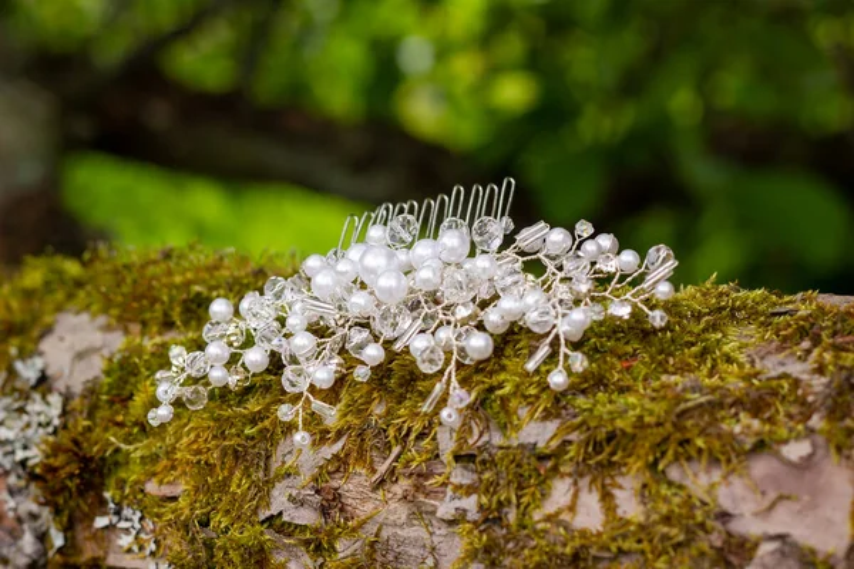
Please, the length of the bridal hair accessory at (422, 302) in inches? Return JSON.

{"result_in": 5.7}

